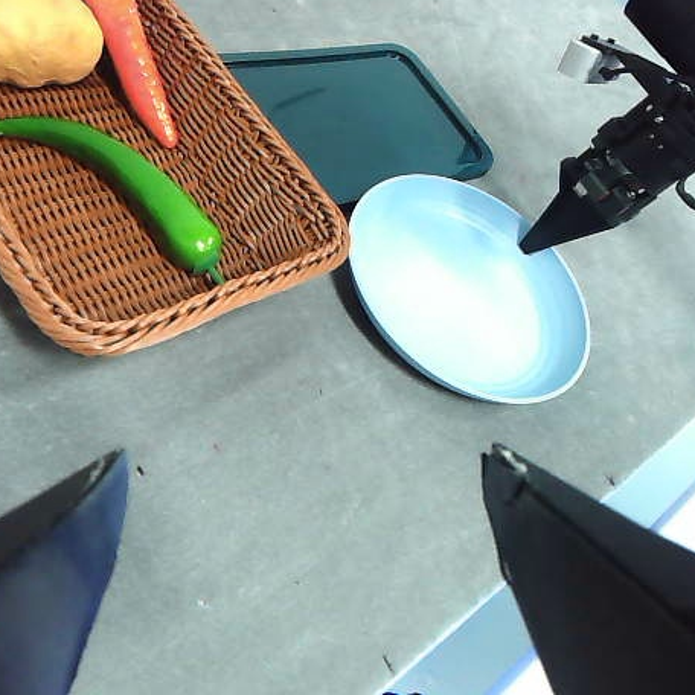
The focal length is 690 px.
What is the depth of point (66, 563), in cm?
10.3
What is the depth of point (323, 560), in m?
0.368
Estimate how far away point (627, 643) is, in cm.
8.6
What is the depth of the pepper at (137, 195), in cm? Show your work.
Actual size ≈ 14.3 cm
Edges: (25, 116), (219, 253)
Apparent size = √((219 − 25)² + (253 − 116)²) = 237 px
Distance = focal length × actual size ÷ apparent size = 690 × 14.3 ÷ 237 = 41.6 cm
